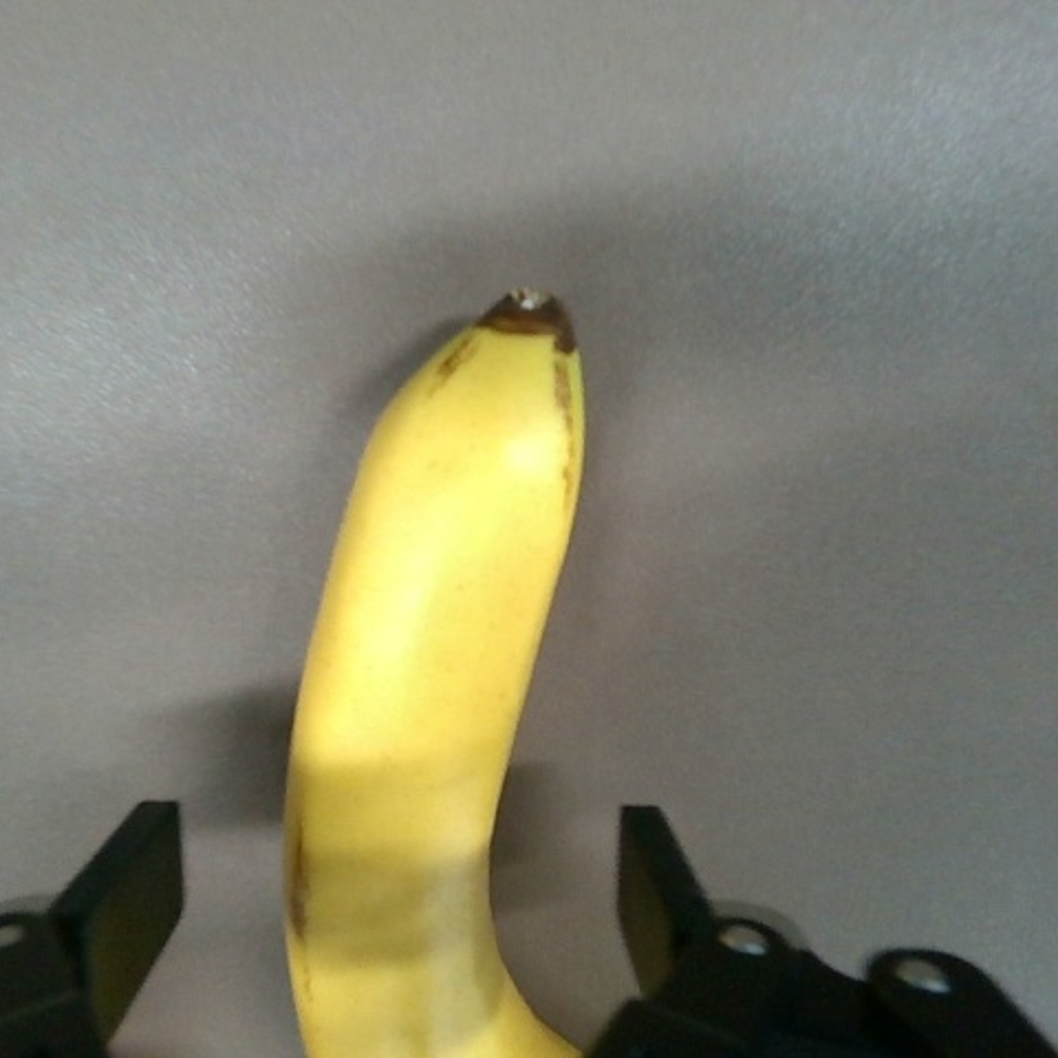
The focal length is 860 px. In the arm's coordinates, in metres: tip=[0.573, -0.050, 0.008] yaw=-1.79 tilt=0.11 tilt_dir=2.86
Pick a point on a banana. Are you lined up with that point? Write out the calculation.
Banana: pixel (457, 523)
Spot straight below the gripper: (398, 861)
Offset right in the picture ≈ 0.013 m
Offset up in the picture ≈ 0.071 m
Picture right, in the arm's axes = (cos(yaw), sin(yaw)) = (cos(-1.79), sin(-1.79)) = (-0.217, -0.976)
Picture up, in the arm's axes = (-sin(yaw), cos(yaw)) = (0.976, -0.217)
Move = offset right × picture right + offset up × picture up = 0.013 × (-0.217, -0.976) + 0.071 × (0.976, -0.217) = (0.066, -0.028) m
Goal = tip + move = (0.573, -0.050) + (0.066, -0.028) = (0.639, -0.078) m
Distance to move = √(0.066² + (-0.028)²) = 0.072 m
Lined up (within 0.02 m)? 0.072 ≥ 0.02, so no
